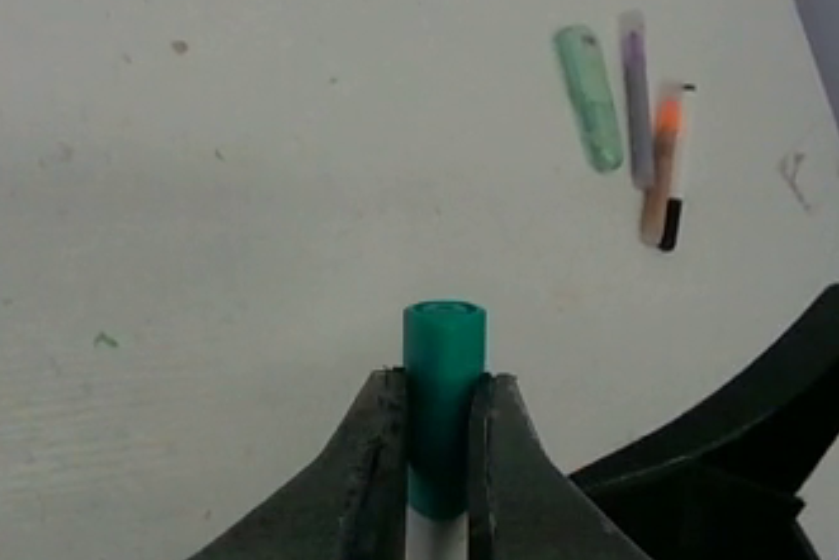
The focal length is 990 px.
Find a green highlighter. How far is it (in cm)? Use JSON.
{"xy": [581, 51], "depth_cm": 56.3}
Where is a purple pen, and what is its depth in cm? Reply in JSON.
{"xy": [632, 26], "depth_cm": 61.7}
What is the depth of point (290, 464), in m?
0.366
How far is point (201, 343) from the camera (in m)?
0.358
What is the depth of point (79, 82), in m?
0.361
